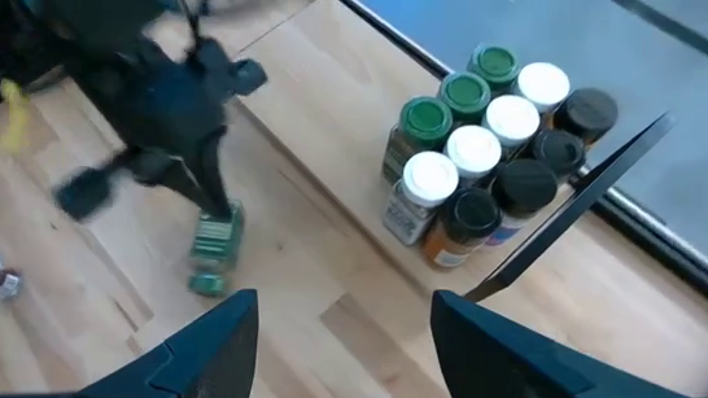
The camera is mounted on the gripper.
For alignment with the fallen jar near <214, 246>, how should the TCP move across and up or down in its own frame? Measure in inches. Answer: left by 4.4 inches, then down by 4.5 inches
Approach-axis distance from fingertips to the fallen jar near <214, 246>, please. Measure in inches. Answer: 12.7 inches
